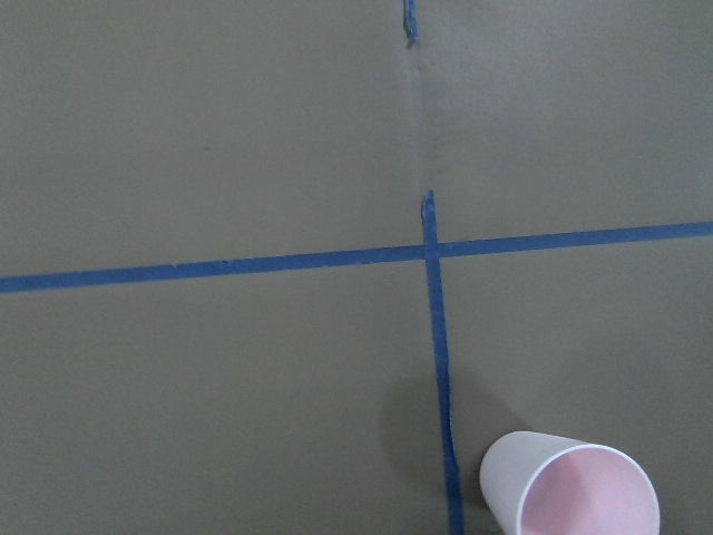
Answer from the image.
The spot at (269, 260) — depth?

337 millimetres

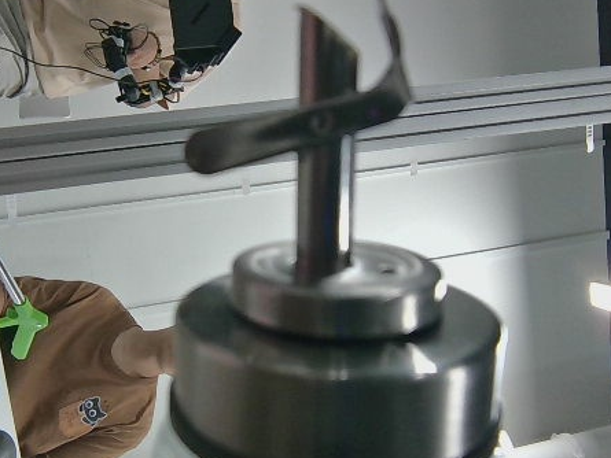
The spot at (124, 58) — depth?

1494 millimetres

